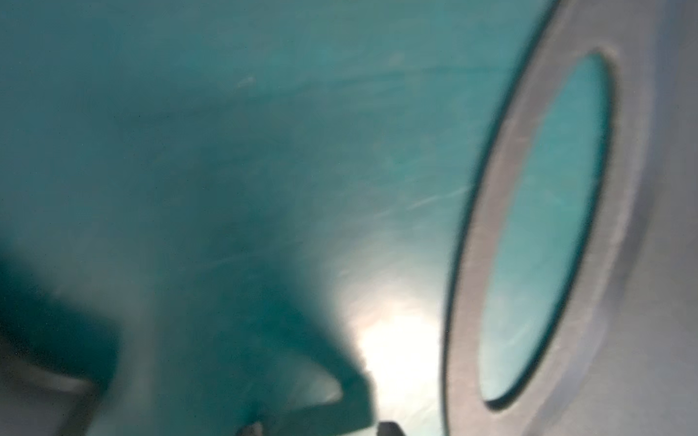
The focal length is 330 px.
Give me the range from the camera to the surface at column 454, row 226. Report lengths in cm. Roughly is fine. Just the number. 9
the surface at column 201, row 363 or the surface at column 614, row 231 nearer to camera surface at column 201, row 363
Find the depth of the surface at column 520, row 435. Report lengths in cm. Roughly is fine. Just the number. 11
What's the distance to the surface at column 60, row 282 from the camera position, in cm? Roughly is fine. Just the number. 7
i need the depth for the surface at column 445, row 113
Report lengths in cm. Roughly is fine. Just the number. 9
Work out how far the surface at column 445, row 113 is from the surface at column 614, row 231. Report lengths in cm. Roughly is fine. Just the number. 6
